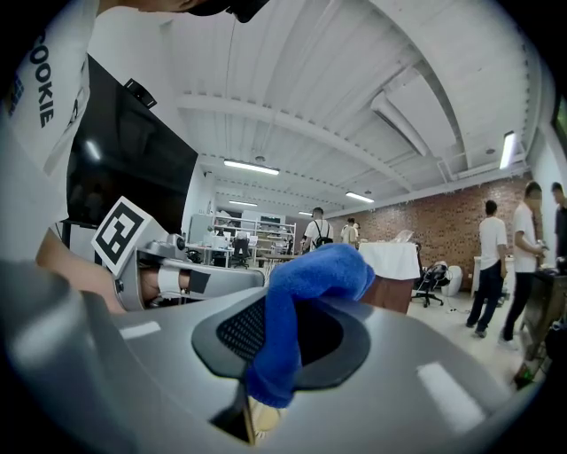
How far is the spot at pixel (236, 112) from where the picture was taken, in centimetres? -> About 154.8 cm
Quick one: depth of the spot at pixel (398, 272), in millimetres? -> About 688 mm
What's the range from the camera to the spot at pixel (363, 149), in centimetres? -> About 224.0 cm
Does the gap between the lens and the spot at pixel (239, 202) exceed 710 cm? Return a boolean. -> False
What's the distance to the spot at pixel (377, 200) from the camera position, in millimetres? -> About 4211 mm
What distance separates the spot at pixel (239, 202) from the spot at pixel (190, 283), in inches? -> About 191.8 in
